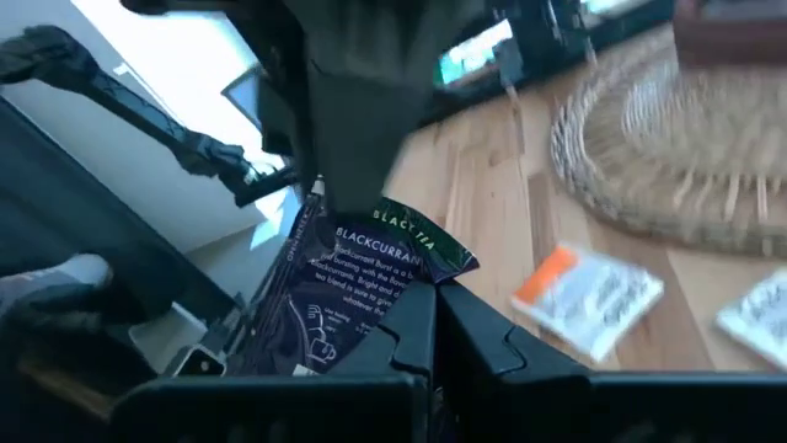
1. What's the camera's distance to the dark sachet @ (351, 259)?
About 113 mm.
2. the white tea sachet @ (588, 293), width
About 77 mm.
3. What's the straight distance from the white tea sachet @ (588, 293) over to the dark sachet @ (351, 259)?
About 208 mm.
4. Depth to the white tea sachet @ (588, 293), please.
About 264 mm.
